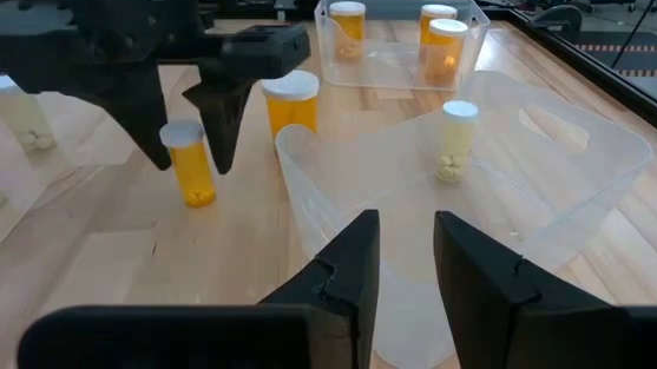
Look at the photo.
Going 40 cm along the direction the fingers point: short of the white cap at 297,86 still?
a) No
b) Yes
-> a) No
Give the two-axis move, ignoring depth, that centers the gripper on the white cap at 297,86.
a) left: 7.2 cm, up: 0.2 cm
b) right: 7.2 cm, up: 0.2 cm
-> a) left: 7.2 cm, up: 0.2 cm
